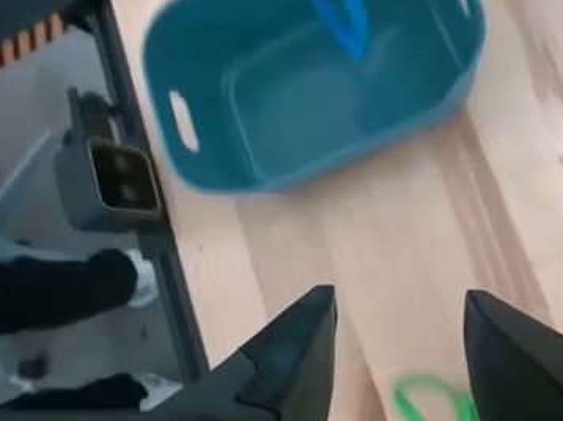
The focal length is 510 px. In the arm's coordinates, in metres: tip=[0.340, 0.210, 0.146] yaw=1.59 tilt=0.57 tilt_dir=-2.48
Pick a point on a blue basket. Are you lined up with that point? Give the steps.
Blue basket: pixel (299, 106)
Spot straight below the gripper: (487, 282)
Gap right in the picture ≈ -0.100 m
Gap up in the picture ≈ 0.098 m
Picture right, in the arm's axes = (cos(yaw), sin(yaw)) = (cos(1.59), sin(1.59)) = (-0.019, 1.000)
Picture up, in the arm's axes = (-sin(yaw), cos(yaw)) = (-1.000, -0.019)
Move = gap right × picture right + gap up × picture up = -0.100 × (-0.019, 1.000) + 0.098 × (-1.000, -0.019) = (-0.096, -0.102) m
Target = tip + move = (0.340, 0.210) + (-0.096, -0.102) = (0.244, 0.108) m
Length of the move = √((-0.096)² + (-0.102)²) = 0.140 m
Lined up (within 0.02 m)? 0.140 ≥ 0.02, so no
